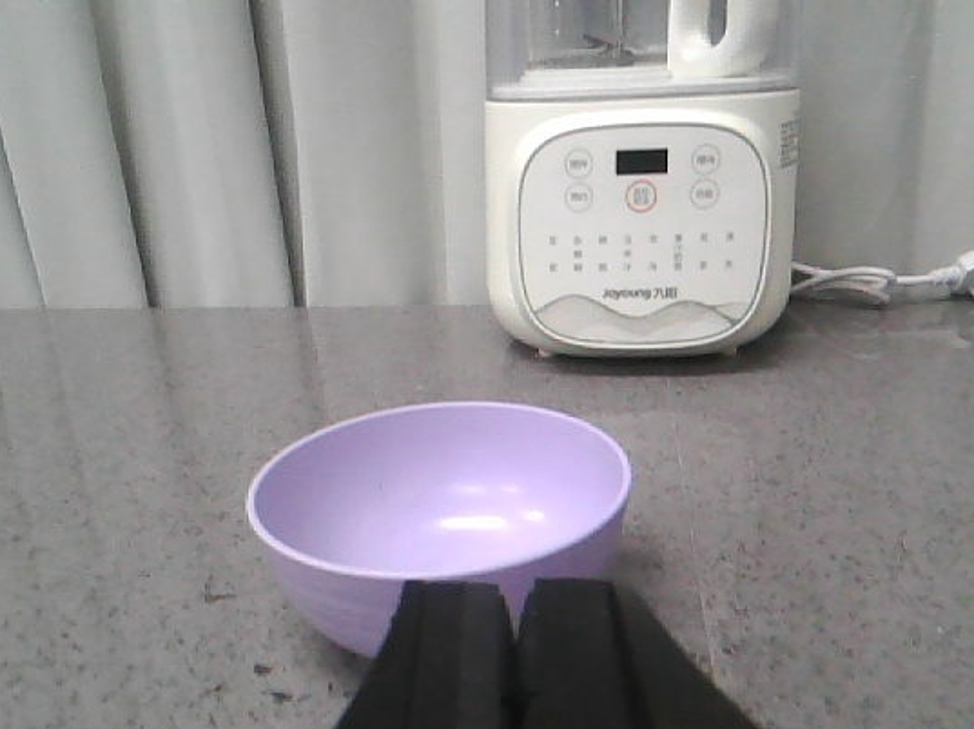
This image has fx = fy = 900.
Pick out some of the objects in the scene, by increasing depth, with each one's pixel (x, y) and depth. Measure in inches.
1. purple bowl: [510, 497]; 14.3 in
2. white blender: [641, 155]; 20.5 in

